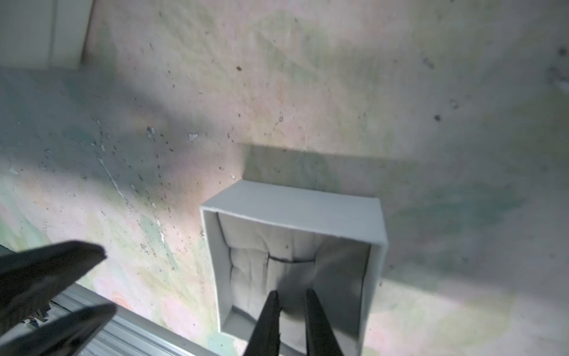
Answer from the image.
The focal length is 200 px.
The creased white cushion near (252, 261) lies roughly 24 millimeters from the fingertips.
